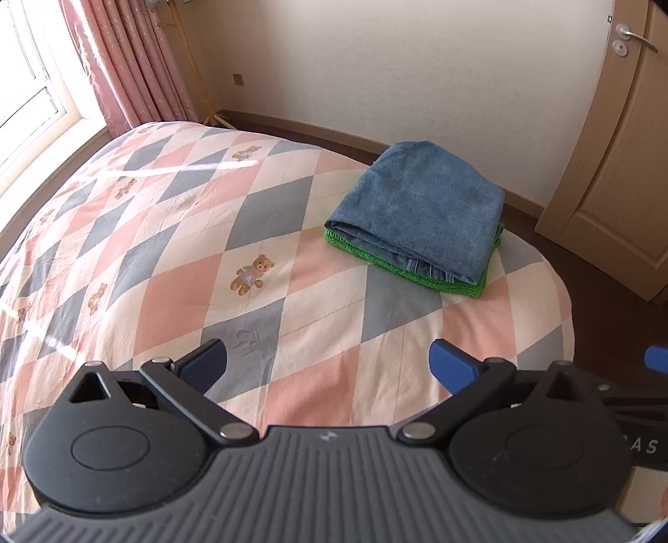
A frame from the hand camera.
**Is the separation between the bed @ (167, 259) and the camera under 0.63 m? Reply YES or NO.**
YES.

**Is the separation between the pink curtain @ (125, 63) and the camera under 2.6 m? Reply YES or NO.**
YES.

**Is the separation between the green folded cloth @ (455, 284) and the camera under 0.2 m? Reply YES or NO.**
NO.

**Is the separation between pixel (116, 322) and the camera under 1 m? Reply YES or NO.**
YES.

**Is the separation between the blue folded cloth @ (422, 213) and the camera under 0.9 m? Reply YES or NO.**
YES.

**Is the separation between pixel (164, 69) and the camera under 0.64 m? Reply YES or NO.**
NO.

